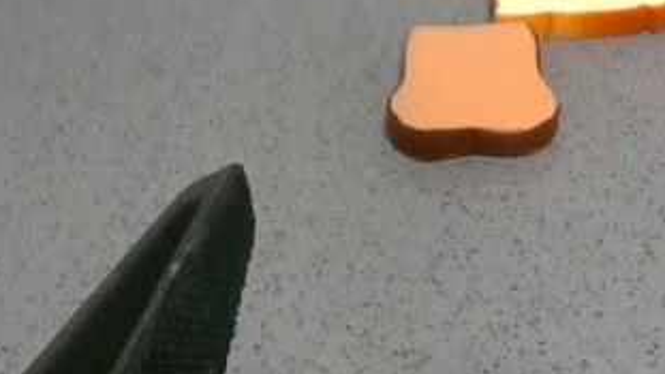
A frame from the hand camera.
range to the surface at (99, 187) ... 16 in
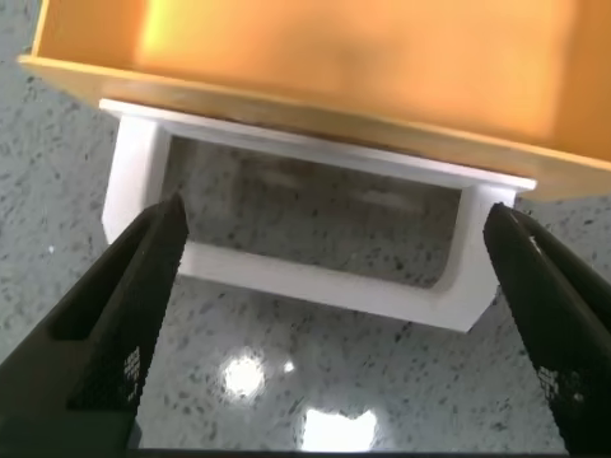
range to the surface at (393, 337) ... 7 in
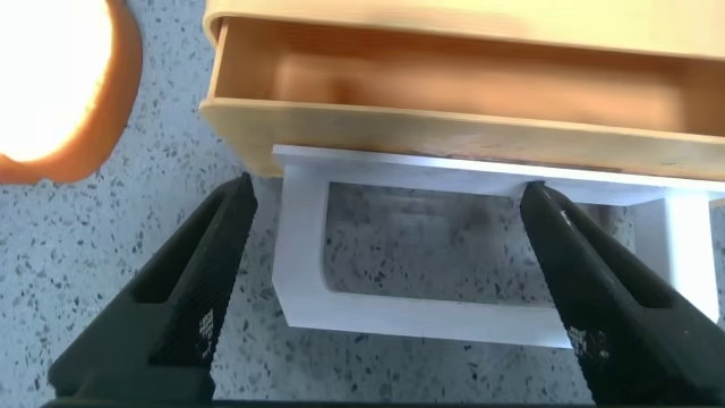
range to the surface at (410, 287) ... 6 in
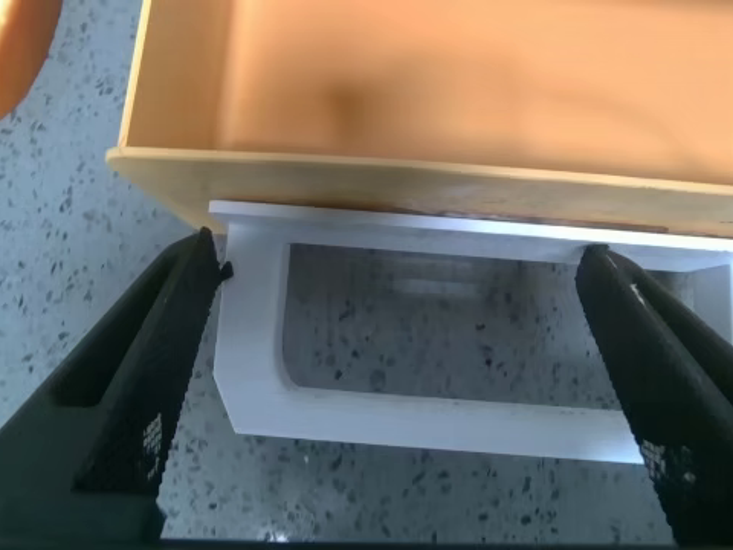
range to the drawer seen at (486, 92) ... 6 in
